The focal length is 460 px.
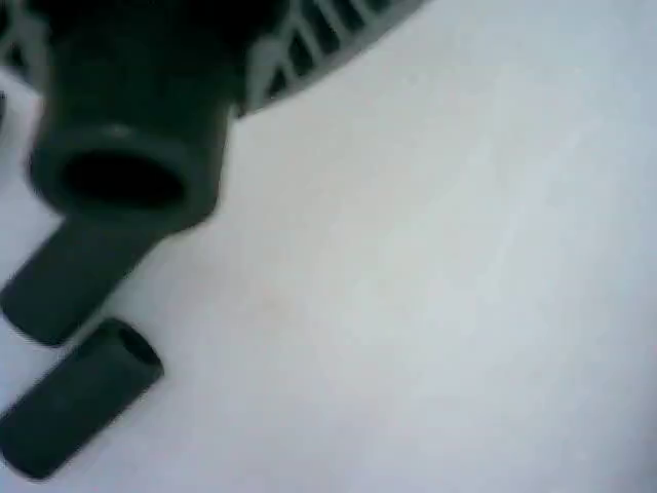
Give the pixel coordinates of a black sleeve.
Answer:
[128,154]

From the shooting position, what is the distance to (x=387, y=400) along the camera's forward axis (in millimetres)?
214
